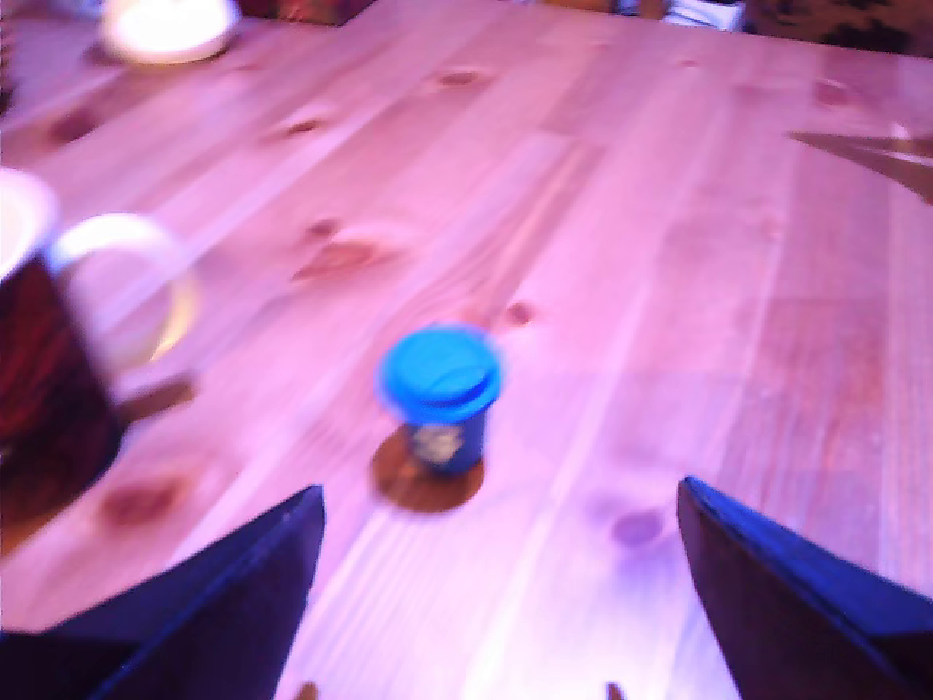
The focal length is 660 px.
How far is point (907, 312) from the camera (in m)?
0.264
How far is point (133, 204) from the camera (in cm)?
32.8
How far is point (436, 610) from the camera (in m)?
0.180
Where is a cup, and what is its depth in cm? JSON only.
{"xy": [442, 372], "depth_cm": 18.6}
